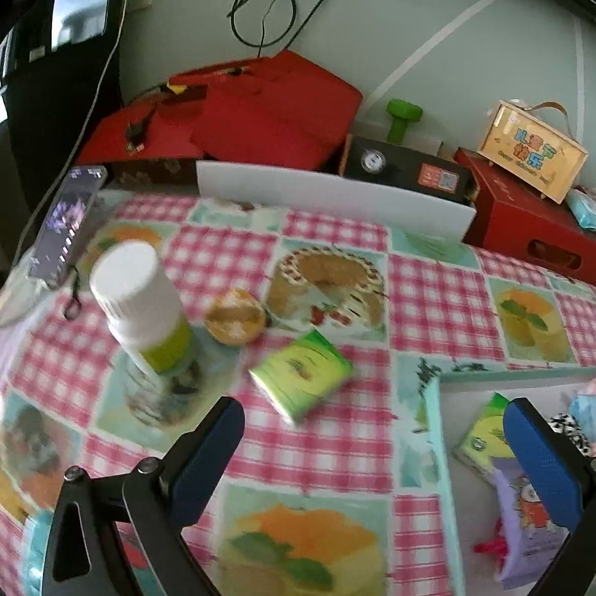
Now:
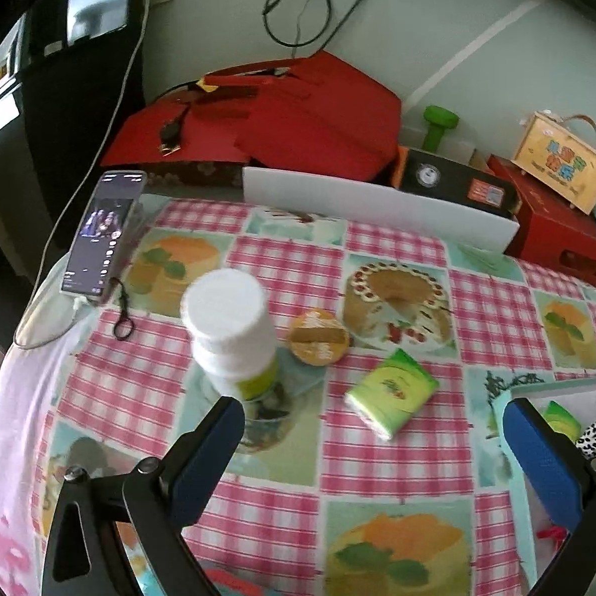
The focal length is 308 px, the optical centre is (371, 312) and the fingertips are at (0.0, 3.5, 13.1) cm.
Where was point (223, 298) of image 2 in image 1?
[124, 267]
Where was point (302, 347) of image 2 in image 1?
[217, 325]
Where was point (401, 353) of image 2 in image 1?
[315, 334]
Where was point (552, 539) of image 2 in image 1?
[490, 554]
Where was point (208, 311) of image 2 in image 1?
[110, 279]
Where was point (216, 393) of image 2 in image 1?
[136, 368]
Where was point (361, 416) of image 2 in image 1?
[266, 398]
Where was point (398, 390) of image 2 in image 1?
[303, 371]
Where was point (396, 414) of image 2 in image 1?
[299, 396]
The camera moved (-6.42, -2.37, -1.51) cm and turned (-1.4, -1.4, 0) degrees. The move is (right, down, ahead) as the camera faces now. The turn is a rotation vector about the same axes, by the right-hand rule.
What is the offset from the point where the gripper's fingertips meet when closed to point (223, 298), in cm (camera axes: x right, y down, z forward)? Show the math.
Same point in image 1: (124, 267)
Lens distortion: too large to triangulate
Estimated depth ≈ 16.0 cm
Right of the camera ≈ -8.4 cm
Down from the camera ≈ -0.8 cm
Offset = (right, down, depth) − fingertips = (-8.4, -0.8, 16.0) − (0.0, 3.5, 13.1) = (-8.4, -4.3, 2.9) cm
Between the fingers? no
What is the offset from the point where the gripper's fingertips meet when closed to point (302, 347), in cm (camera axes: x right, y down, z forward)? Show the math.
Same point in image 1: (217, 325)
Lens distortion: too large to triangulate
Estimated depth ≈ 24.9 cm
Right of the camera = (x − centre x) × depth / focal length = (302 − 371) × 24.9 / 308 = -5.6 cm
Down from the camera = (y − centre y) × depth / focal length = (347 − 312) × 24.9 / 308 = 2.8 cm
Offset = (right, down, depth) − fingertips = (-5.6, 2.8, 24.9) − (0.0, 3.5, 13.1) = (-5.6, -0.7, 11.8) cm
Between the fingers? no
